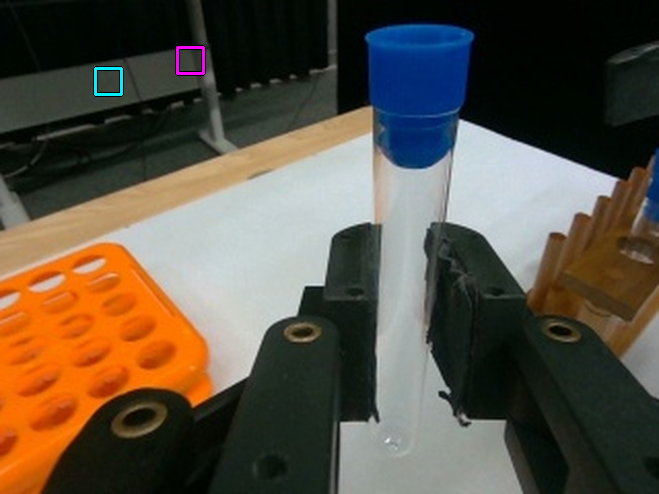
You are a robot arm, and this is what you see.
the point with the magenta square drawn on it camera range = 1.69 meters.
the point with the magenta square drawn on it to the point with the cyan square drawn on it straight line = 0.29 meters.
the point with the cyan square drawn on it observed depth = 1.58 meters.
